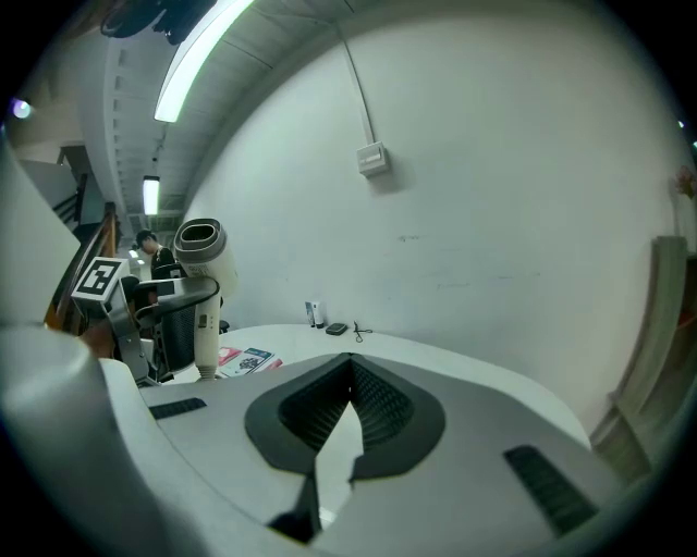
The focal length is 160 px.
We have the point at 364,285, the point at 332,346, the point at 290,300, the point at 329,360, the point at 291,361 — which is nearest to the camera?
the point at 329,360

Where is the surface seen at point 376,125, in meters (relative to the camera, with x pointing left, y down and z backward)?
(-0.092, -0.509, -0.440)

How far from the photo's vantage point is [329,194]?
0.58m

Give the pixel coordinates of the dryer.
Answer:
(204, 249)

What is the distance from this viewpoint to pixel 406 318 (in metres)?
0.51

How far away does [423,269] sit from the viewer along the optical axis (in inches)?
18.11

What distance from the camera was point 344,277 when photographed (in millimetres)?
602

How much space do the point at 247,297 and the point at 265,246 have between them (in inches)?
17.57

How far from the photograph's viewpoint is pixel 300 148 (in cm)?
61.0

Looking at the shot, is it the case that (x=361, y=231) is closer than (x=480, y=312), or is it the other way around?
(x=480, y=312)

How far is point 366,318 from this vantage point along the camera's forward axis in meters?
0.58

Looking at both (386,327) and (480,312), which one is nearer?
(480,312)

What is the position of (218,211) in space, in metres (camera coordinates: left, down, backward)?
(1.120, -0.548, -1.141)

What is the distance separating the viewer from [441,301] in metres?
0.45

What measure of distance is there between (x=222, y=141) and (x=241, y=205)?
0.93 metres

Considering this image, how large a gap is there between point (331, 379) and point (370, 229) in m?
0.49

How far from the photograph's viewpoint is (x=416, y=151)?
40.4cm

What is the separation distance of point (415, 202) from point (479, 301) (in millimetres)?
339
